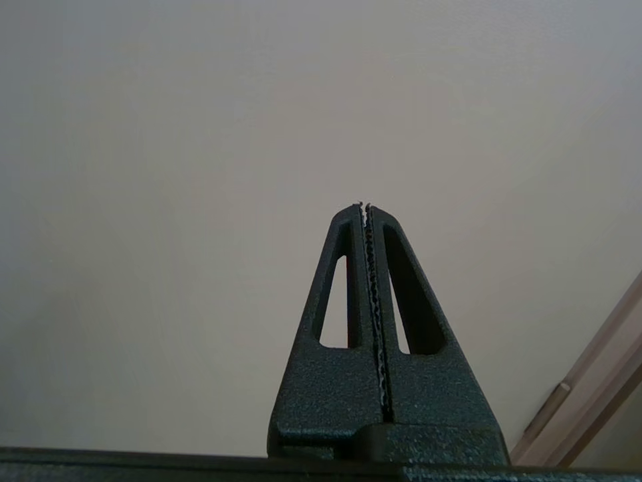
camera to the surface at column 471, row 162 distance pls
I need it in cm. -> 44.2 cm
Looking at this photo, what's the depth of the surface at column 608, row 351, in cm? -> 58.4 cm
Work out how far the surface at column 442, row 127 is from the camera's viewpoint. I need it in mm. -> 421 mm
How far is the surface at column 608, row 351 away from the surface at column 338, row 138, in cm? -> 47.7 cm
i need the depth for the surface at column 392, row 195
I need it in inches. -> 18.2 in
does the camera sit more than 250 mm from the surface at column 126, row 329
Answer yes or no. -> yes
